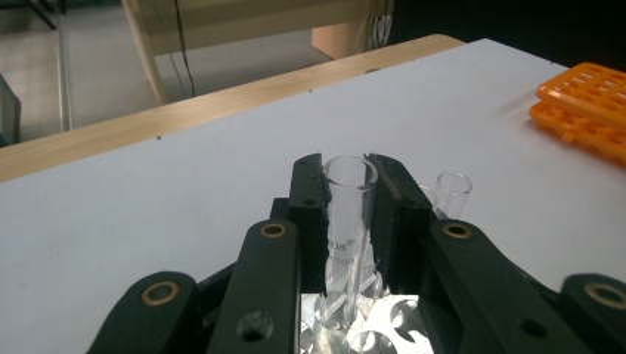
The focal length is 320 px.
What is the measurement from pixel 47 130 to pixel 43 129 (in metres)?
0.037

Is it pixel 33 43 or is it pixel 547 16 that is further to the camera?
pixel 33 43

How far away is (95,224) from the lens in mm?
258

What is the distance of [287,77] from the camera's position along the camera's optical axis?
505 millimetres

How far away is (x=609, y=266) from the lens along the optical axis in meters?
0.239

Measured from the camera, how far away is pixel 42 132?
152.0 cm

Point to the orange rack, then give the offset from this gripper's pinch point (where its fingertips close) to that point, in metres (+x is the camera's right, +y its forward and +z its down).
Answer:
(586,103), offset (0.273, 0.214, -0.081)

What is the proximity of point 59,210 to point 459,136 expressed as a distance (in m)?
0.400

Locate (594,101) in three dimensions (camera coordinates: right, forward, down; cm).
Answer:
(29.7, 33.3, -7.9)

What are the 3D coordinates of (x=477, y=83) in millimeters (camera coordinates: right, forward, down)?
(240, 460, -134)

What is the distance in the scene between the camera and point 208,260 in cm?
23.7

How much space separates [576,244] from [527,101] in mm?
244

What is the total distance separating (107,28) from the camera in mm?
2626

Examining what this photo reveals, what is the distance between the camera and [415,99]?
1.387 ft

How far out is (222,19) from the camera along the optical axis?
140.7 cm

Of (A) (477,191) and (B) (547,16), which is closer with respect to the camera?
(A) (477,191)

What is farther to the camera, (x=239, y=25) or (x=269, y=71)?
(x=269, y=71)

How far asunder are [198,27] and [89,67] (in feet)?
3.925
